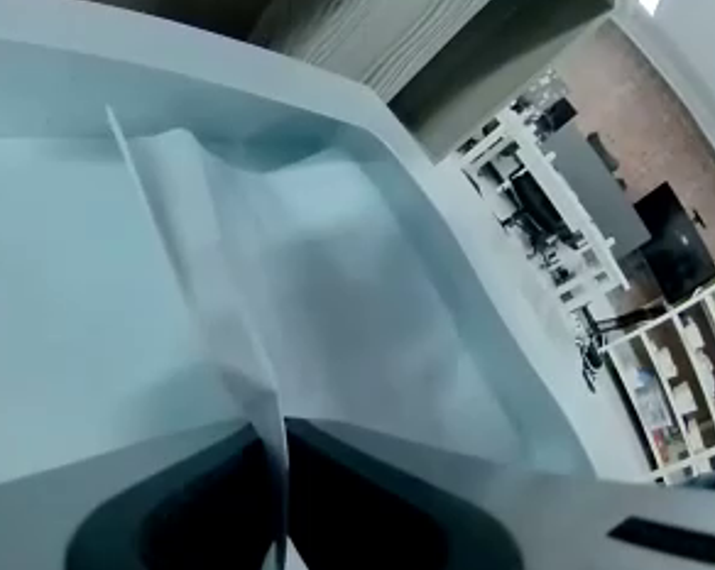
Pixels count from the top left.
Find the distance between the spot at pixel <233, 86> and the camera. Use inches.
4.1in or so.
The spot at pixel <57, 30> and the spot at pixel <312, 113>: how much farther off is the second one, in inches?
About 3.3in.
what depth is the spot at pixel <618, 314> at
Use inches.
Looks like 150.5in.
